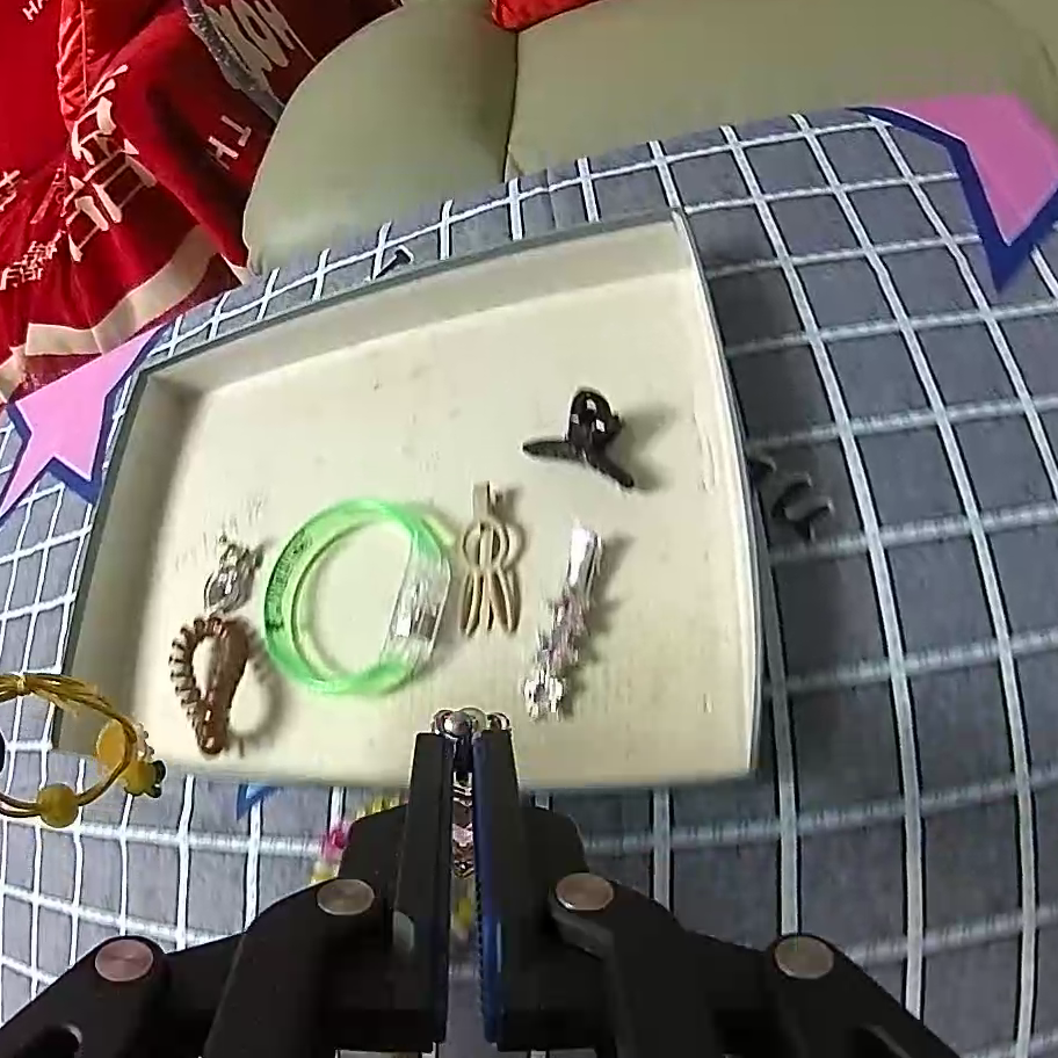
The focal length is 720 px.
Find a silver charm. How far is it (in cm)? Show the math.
Location: (546, 682)
Edges: (535, 719), (594, 533)
Size in pixels = sqrt((594 - 535)^2 + (719 - 533)^2) = 195 px
Real size: about 6.5 cm
Distance = focal length * real size / size in pixels = 720 * 6.5 / 195 = 24.0 cm
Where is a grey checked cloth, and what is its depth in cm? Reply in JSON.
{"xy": [1037, 781], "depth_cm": 15.7}
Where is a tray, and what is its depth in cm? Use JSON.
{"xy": [405, 389], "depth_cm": 30.8}
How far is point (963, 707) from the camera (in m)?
0.176
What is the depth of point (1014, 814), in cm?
15.7
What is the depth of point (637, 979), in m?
0.064
